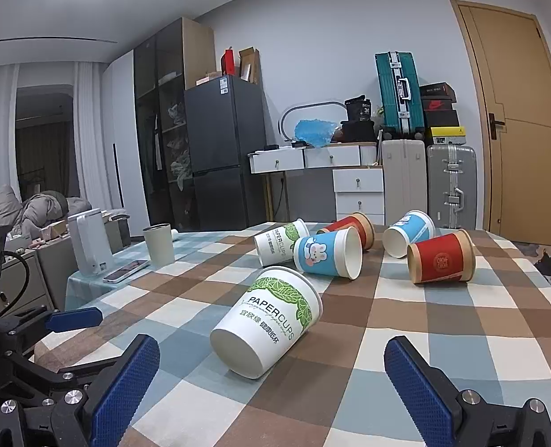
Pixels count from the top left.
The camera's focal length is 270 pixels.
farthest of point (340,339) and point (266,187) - point (266,187)
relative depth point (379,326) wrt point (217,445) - 0.122 metres
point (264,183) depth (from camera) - 2.434 metres
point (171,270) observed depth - 0.495 metres
